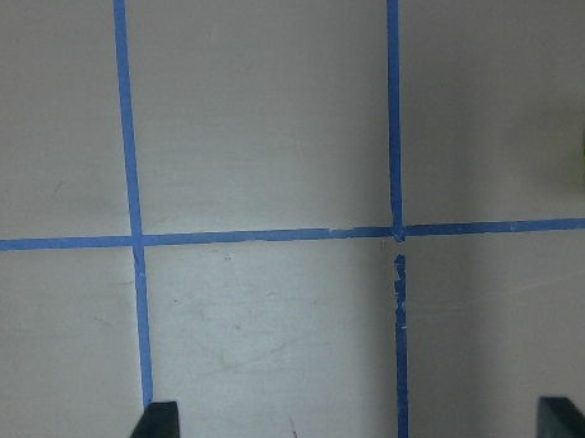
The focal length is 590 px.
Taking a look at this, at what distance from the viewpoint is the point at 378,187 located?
527mm

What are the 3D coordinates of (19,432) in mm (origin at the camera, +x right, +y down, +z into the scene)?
(-261, 205, 575)

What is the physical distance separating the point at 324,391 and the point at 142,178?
26.1cm

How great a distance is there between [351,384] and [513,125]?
11.04 inches

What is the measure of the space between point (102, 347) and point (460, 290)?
0.337m

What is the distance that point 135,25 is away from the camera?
51.5cm

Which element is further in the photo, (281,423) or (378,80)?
(281,423)

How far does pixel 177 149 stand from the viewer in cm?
52.9

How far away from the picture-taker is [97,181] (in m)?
0.536

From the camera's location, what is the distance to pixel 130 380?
0.563 m

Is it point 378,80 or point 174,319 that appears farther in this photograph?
point 174,319

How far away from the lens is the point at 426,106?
515 mm

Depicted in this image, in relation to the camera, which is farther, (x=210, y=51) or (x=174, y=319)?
(x=174, y=319)

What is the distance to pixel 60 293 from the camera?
55.3cm

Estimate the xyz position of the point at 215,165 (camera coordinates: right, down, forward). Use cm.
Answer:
(-6.9, -4.8, 53.0)

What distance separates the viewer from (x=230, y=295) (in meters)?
0.547

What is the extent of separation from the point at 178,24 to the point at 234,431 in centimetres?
38.0

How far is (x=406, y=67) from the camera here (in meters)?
0.510

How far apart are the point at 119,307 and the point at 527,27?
446mm

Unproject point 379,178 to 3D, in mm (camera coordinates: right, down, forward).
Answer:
(79, -37, 526)

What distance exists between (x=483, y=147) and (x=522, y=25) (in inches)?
4.33
